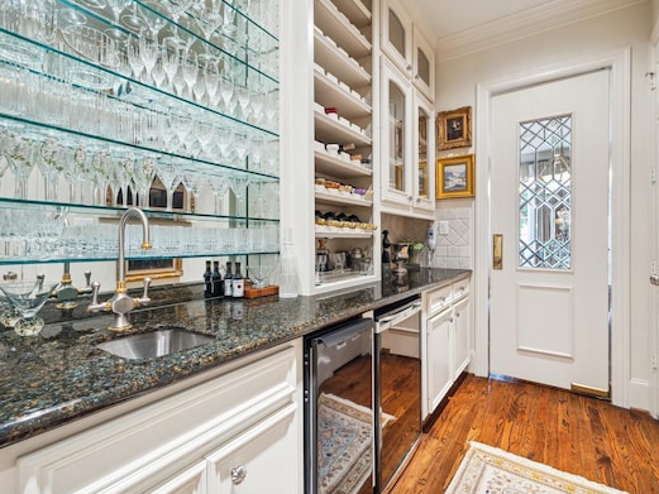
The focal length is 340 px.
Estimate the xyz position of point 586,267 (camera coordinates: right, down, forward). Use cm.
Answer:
(189, 15, 245)

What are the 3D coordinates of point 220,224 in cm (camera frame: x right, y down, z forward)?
(-48, -10, 150)

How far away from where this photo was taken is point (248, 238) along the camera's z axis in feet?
4.96

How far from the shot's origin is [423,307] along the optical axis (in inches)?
72.8

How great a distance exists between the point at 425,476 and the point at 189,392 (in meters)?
1.42

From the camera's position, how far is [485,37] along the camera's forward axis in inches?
108

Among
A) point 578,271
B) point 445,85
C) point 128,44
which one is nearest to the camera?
point 128,44

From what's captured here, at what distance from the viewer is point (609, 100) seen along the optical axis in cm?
237

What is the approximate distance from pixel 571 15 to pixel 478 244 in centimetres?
183

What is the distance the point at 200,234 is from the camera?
1.34 meters

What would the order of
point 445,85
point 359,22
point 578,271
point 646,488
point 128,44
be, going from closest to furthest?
point 128,44 → point 646,488 → point 359,22 → point 578,271 → point 445,85

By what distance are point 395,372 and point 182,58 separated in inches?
62.8

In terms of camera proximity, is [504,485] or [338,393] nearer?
[338,393]

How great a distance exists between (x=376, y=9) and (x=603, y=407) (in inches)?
119

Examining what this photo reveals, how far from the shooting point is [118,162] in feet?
3.73

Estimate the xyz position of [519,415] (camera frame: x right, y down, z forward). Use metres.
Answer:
(1.25, 1.10, 2.20)

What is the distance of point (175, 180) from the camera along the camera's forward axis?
4.24 feet

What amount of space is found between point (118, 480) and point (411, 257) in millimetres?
2667

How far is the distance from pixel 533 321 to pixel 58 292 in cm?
296

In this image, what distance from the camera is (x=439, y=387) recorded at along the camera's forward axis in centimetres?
212

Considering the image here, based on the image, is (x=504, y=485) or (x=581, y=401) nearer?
(x=504, y=485)

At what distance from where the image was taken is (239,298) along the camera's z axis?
1.47 m

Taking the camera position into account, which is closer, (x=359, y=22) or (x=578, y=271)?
(x=359, y=22)
